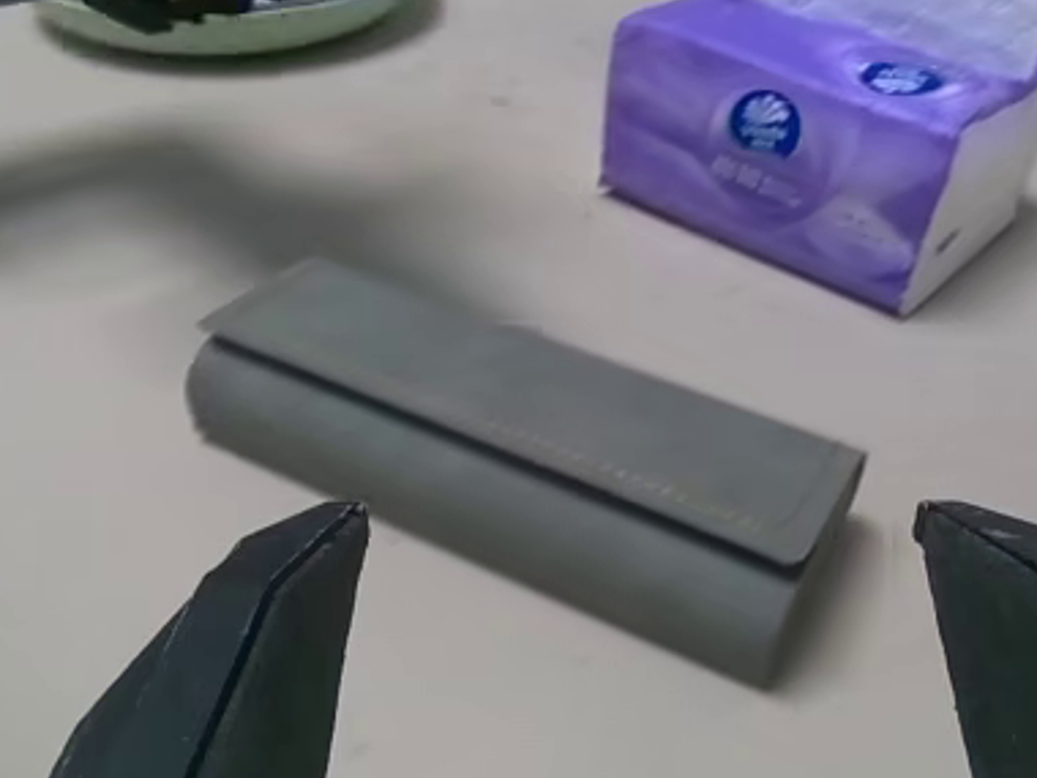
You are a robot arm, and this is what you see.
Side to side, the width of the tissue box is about 77 millimetres.
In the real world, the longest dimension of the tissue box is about 137 millimetres.
